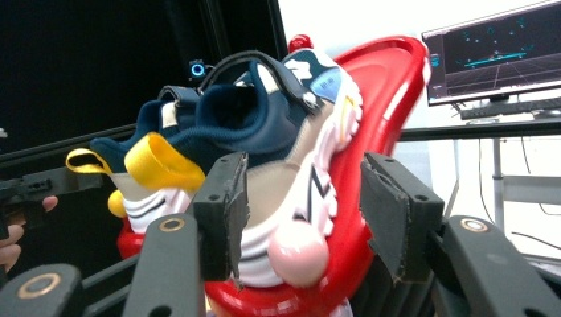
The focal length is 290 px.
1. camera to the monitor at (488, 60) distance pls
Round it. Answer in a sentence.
It's 51 in away.
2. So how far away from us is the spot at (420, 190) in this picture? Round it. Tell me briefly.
Close to 3 in.
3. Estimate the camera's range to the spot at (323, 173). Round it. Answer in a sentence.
It's 7 in away.
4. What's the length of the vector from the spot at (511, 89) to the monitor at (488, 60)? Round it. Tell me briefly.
About 7 in apart.
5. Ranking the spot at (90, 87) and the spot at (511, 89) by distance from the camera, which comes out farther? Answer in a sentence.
The spot at (511, 89) is more distant.
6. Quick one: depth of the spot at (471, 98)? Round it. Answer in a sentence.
That's 54 in.
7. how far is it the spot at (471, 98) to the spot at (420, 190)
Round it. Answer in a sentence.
It's about 63 in.
